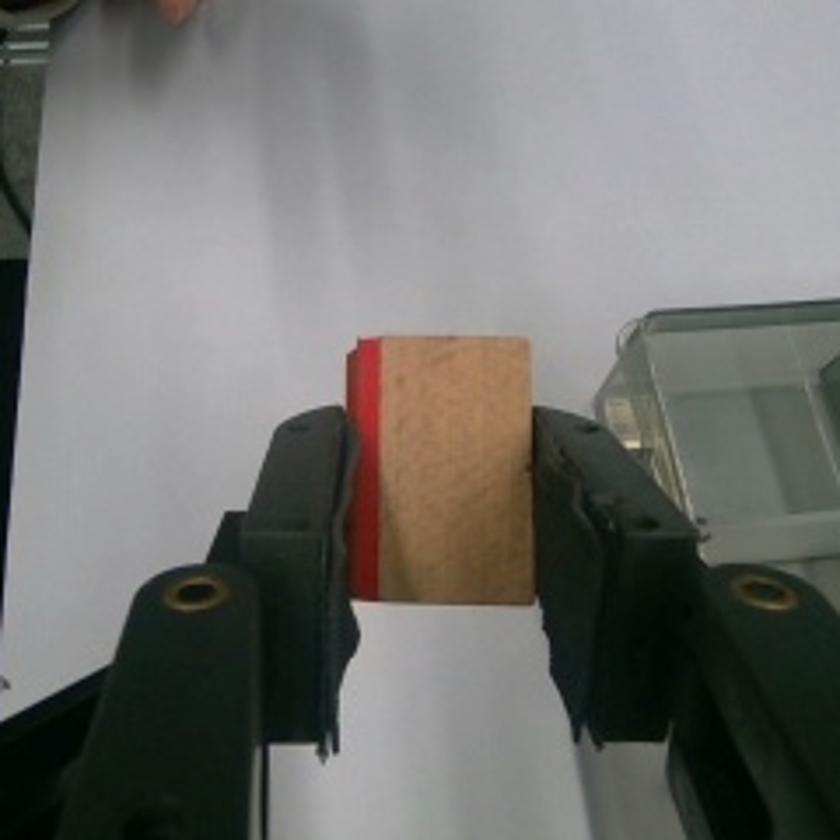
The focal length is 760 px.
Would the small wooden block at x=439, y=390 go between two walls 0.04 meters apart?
yes

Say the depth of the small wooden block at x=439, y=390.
About 8.5 centimeters.

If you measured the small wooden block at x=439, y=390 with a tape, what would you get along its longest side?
Maybe 2.9 centimeters.

